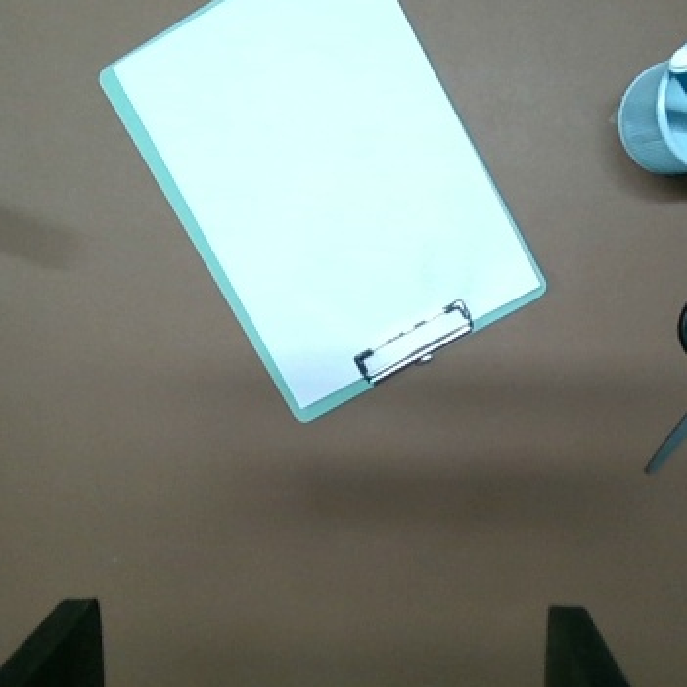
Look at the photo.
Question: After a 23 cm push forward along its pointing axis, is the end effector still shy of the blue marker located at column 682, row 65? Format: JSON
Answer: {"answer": true}

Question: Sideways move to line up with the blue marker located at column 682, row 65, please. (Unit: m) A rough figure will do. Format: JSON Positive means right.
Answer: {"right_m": 0.19}

